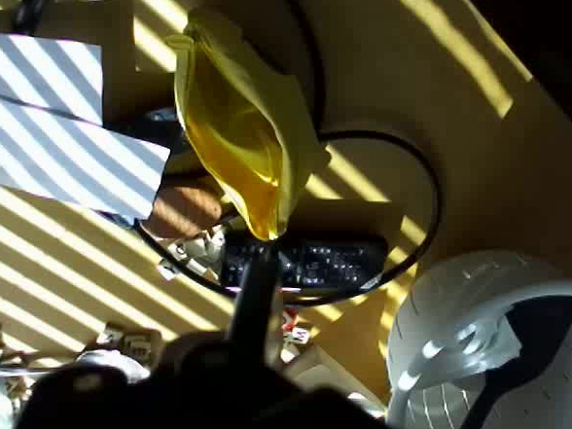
- Set the gripper width for the yellow pouch: how wide is it?
- Approximately 9.8 cm.
- What's the physical length of the yellow pouch?
- Approximately 15.1 cm.
- Depth estimate for the yellow pouch, please.
- Approximately 57.2 cm.
- Estimate, in the real 3D scene, the distance from the yellow pouch at [244, 117] to the black remote at [326, 266].
- Approximately 17.8 cm.
